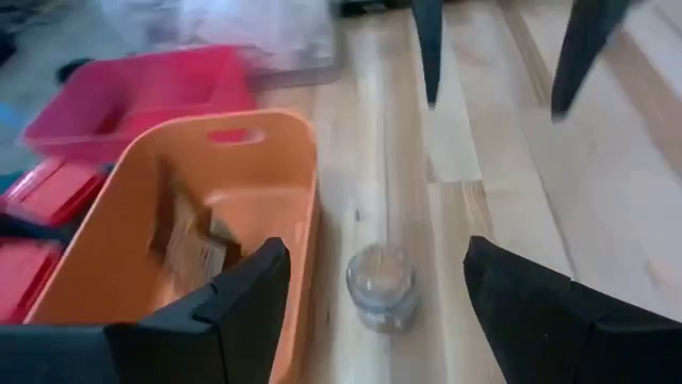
Nudging the red lid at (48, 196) sideways with fingers on its left side in the camera's view: toward the gripper or away from the gripper?

Toward the gripper

From the camera's view, to sweep the red lid away from the gripper, do you sweep to the right?

No

